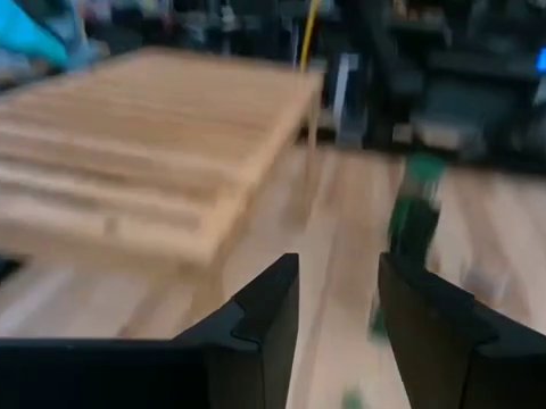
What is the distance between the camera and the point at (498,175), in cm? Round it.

65cm

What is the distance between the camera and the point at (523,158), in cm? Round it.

66cm

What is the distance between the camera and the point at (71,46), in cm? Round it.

123cm

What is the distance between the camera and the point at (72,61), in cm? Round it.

124cm

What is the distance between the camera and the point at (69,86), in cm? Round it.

38cm

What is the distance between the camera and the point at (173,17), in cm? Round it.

200cm

